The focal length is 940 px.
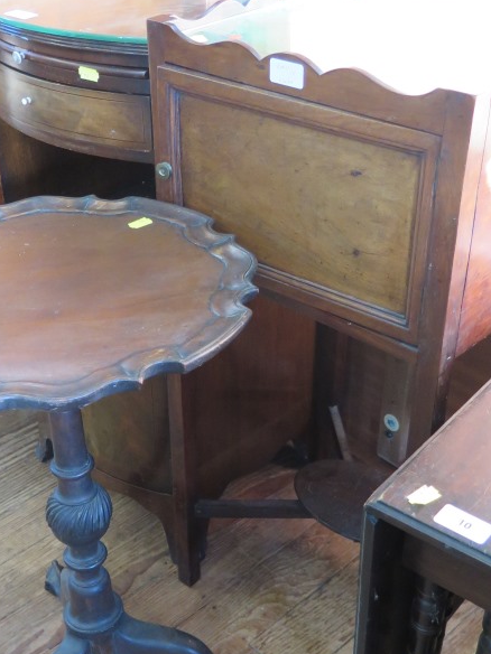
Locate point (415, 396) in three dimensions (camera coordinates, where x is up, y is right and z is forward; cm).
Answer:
(-9, 23, 127)

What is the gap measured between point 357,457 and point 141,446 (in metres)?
0.51

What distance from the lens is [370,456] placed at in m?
2.02

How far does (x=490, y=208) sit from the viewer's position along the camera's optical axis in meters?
1.17

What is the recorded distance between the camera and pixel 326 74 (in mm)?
1172

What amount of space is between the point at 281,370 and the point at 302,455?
0.98ft

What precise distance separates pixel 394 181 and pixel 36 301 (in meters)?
0.47

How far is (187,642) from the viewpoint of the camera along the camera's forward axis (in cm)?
144

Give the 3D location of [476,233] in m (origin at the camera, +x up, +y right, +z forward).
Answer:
(0.11, 0.28, 1.16)

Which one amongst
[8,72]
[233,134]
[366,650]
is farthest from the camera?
[8,72]

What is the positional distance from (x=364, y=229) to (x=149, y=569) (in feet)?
2.90

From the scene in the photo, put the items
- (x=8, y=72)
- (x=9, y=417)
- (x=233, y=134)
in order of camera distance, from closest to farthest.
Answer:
1. (x=233, y=134)
2. (x=8, y=72)
3. (x=9, y=417)

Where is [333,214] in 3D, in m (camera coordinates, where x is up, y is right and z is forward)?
(0.15, 0.12, 1.27)

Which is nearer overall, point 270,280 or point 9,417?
point 270,280

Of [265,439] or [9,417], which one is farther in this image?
[9,417]

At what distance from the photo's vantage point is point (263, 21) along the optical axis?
1.49 metres

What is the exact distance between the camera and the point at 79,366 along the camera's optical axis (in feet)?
3.42

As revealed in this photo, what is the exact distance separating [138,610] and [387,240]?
0.88 m

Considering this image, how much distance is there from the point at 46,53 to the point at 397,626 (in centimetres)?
102

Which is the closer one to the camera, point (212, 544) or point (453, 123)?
point (453, 123)

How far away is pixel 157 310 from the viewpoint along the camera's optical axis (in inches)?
45.4

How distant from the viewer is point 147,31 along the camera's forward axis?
4.50 ft

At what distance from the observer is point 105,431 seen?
181 cm
